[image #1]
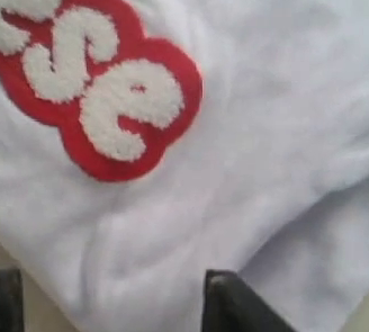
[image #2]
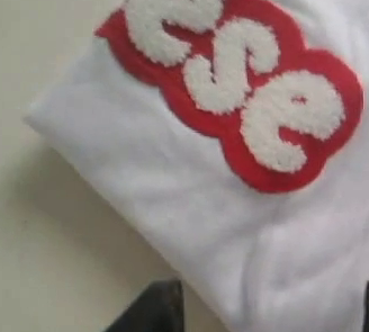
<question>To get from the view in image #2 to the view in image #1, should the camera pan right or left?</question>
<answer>right</answer>
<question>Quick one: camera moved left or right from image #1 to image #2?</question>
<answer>left</answer>
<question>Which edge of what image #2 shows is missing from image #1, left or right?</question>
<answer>left</answer>
